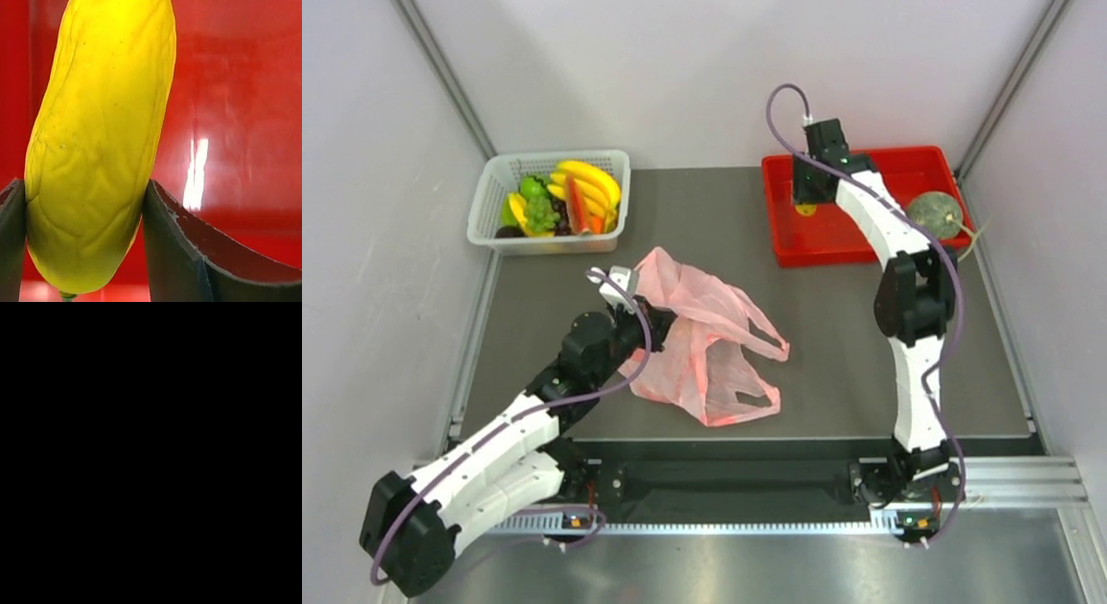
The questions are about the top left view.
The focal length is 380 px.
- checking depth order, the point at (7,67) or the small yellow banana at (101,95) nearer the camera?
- The closer one is the small yellow banana at (101,95).
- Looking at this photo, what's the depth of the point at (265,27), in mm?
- Close to 283 mm.
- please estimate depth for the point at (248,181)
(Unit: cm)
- About 30 cm from the camera.
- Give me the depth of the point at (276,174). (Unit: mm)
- The camera is 299 mm from the point at (276,174).
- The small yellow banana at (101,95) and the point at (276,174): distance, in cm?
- That's roughly 22 cm.
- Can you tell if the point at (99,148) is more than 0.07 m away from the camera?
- Yes
